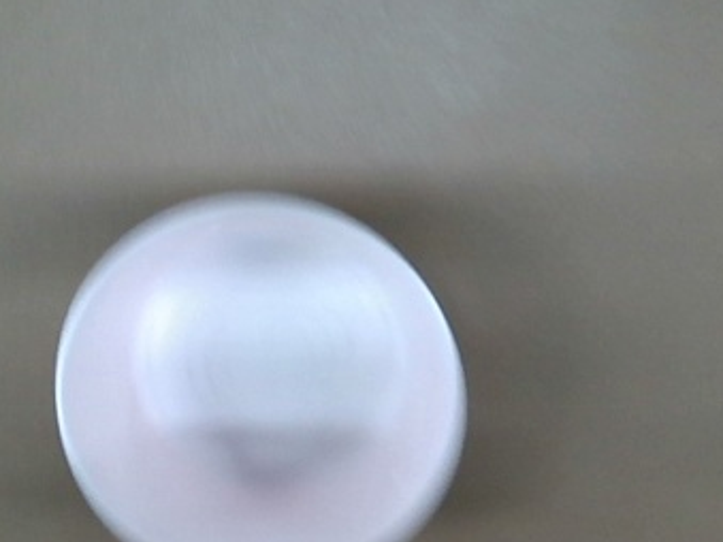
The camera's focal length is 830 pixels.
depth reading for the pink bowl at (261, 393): 27.8 centimetres.
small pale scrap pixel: No small pale scrap in view.
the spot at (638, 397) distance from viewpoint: 29.1 centimetres.
